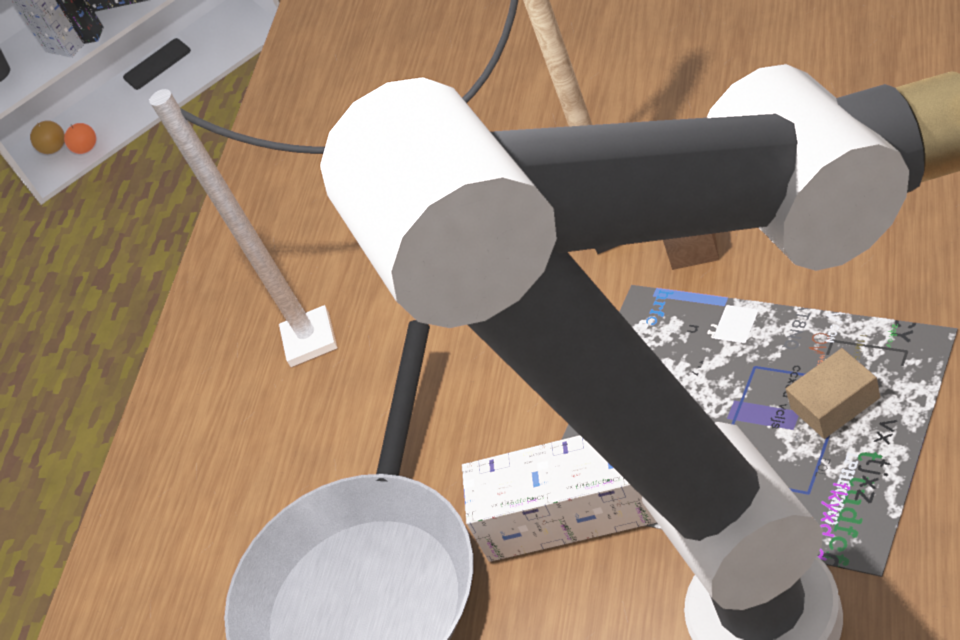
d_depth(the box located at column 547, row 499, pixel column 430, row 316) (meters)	0.52
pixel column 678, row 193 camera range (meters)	0.91
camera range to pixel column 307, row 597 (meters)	1.44
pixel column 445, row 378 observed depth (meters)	1.57
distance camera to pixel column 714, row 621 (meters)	1.26
